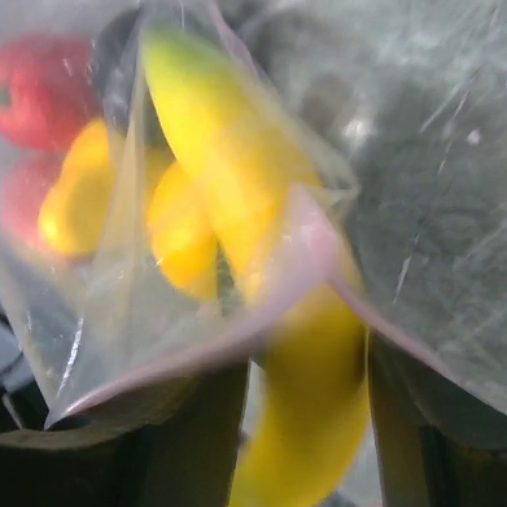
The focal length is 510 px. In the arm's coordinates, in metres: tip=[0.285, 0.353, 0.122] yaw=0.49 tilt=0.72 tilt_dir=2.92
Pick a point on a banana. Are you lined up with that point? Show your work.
Banana: pixel (307, 470)
Spot straight below the gripper: (306, 332)
Error right in the image ≈ 0.008 m
Error up in the image ≈ -0.040 m
Image right, in the arm's axes = (cos(yaw), sin(yaw)) = (cos(0.49), sin(0.49)) = (0.882, 0.471)
Image up, in the arm's axes = (-sin(yaw), cos(yaw)) = (-0.471, 0.882)
Move = error right · image right + error up · image up = 0.008 · (0.882, 0.471) + (-0.040) · (-0.471, 0.882) = (0.026, -0.032) m
New position = tip + move = (0.285, 0.353) + (0.026, -0.032) = (0.311, 0.321) m
Length of the move = √(0.026² + (-0.032)²) = 0.041 m
Lined up (within 0.02 m)? 0.041 ≥ 0.02, so no
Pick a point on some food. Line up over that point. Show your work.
Food: pixel (36, 97)
Spot straight below the gripper: (306, 332)
Error right in the image ≈ -0.233 m
Error up in the image ≈ 0.047 m
Image right, in the arm's axes = (cos(yaw), sin(yaw)) = (cos(0.49), sin(0.49)) = (0.882, 0.471)
Image up, in the arm's axes = (-sin(yaw), cos(yaw)) = (-0.471, 0.882)
Move = error right · image right + error up · image up = -0.233 · (0.882, 0.471) + 0.047 · (-0.471, 0.882) = (-0.228, -0.068) m
New position = tip + move = (0.285, 0.353) + (-0.228, -0.068) = (0.057, 0.285) m
Length of the move = √((-0.228)² + (-0.068)²) = 0.238 m
Lined up to begin with (within 0.02 m)? 0.238 ≥ 0.02, so no
